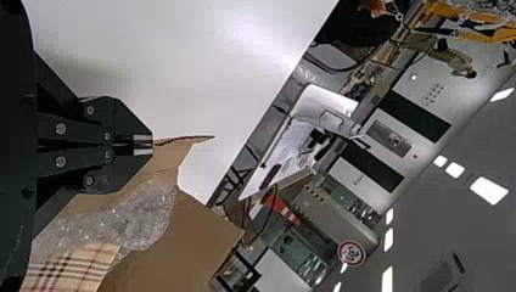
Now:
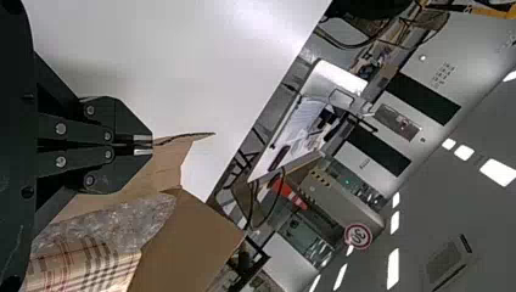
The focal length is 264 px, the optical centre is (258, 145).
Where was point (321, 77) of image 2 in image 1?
[311, 99]
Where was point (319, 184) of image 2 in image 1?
[313, 199]
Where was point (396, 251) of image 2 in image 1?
[389, 269]
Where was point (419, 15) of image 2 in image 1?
[407, 37]
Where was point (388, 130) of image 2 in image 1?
[381, 147]
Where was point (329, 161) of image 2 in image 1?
[323, 176]
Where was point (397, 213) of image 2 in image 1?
[391, 230]
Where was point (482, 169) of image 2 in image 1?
[472, 187]
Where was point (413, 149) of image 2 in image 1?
[405, 165]
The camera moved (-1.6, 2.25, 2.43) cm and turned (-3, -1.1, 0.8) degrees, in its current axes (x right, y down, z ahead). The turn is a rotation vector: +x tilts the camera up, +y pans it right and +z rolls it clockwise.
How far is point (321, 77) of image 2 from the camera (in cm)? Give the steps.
In image 1: (311, 99)
Lens distortion: small
Corrected for the turn = (311, 99) rotated by (3, 1.1, -0.8) degrees = (316, 84)
Disparity in y = 84 − 77 = 7 px, too small to triangulate
Depth ≈ 105.3 cm
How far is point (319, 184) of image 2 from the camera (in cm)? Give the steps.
In image 1: (313, 199)
Lens distortion: small
Corrected for the turn = (313, 199) rotated by (3, 1.1, -0.8) degrees = (318, 184)
Disparity in x = 318 − 319 = -1 px, too small to triangulate
Depth ≈ 803.2 cm
